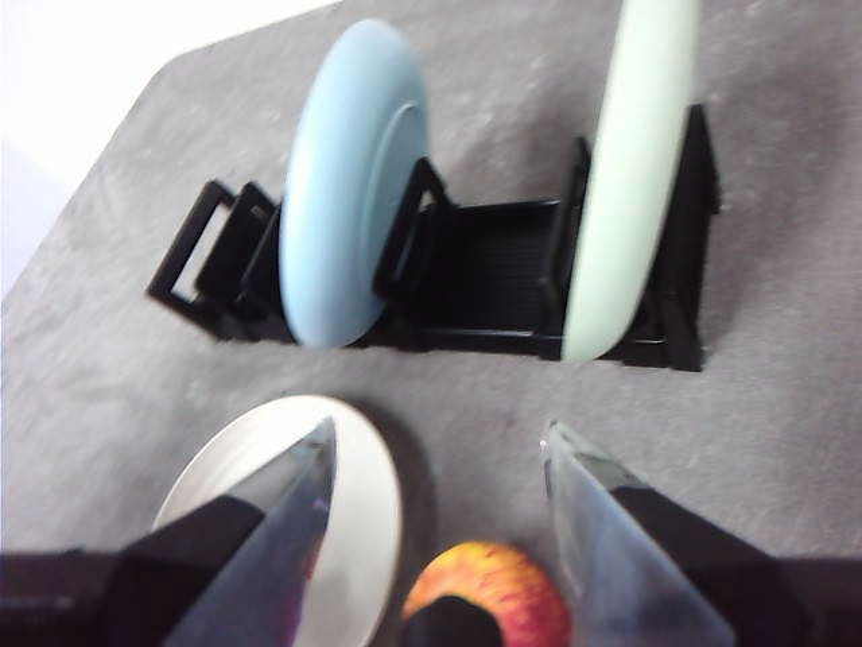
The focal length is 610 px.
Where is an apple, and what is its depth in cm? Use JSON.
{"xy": [489, 593], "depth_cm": 25.9}
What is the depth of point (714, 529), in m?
0.088
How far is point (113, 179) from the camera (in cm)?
82.3
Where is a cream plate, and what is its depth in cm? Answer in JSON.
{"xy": [364, 526], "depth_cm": 37.0}
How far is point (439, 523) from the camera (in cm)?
35.7
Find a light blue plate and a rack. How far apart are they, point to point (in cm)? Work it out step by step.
Light blue plate: at (349, 182), depth ≈ 29.7 cm
Rack: at (492, 276), depth ≈ 42.5 cm
Gap in the image plane ≈ 8.9 cm
Depth gap = 42.5 - 29.7 = 12.8 cm
Straight-line distance = sqrt(gap in the image plane^2 + depth gap^2) = sqrt(8.9^2 + 12.8^2) = 15.6 cm
